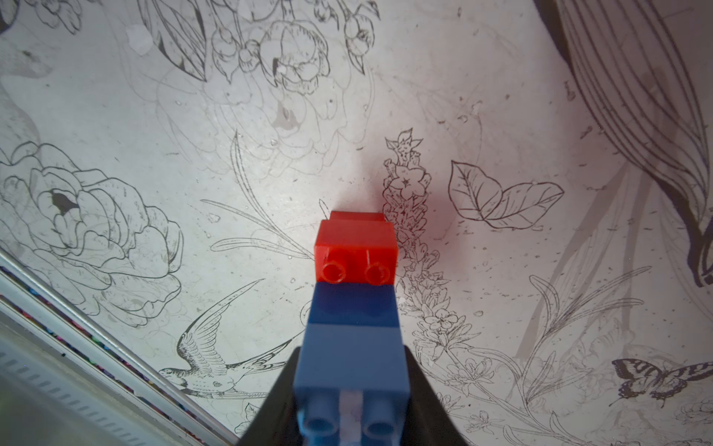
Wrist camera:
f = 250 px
Prompt: How far from the camera would you say the point at (106, 102) is? Reply in plain English.
Response: Along the camera's viewing axis, the point at (106, 102) is 12.8 cm out.

Prompt: How far from the camera would you say the point at (583, 175) is? Reply in plain English.
Response: Along the camera's viewing axis, the point at (583, 175) is 13.5 cm out.

Prompt: How far from the camera would you say the point at (286, 26) is? Reply in plain English.
Response: Along the camera's viewing axis, the point at (286, 26) is 11.1 cm out.

Prompt: How far from the camera would you say the point at (229, 92) is? Reply in plain English.
Response: Along the camera's viewing axis, the point at (229, 92) is 12.4 cm out.

Prompt: How far from the camera would you say the point at (459, 383) is? Reply in plain English.
Response: Along the camera's viewing axis, the point at (459, 383) is 22.3 cm out.

Prompt: How far from the camera would you say the point at (458, 19) is? Reply in plain English.
Response: Along the camera's viewing axis, the point at (458, 19) is 10.7 cm out.

Prompt: Are the camera and the point at (195, 117) separated by more than 7.1 cm?
Response: yep

Prompt: What distance separates the point at (229, 92) from the point at (195, 117)? Reply in plain English.
Response: The distance from the point at (229, 92) to the point at (195, 117) is 2.3 cm.

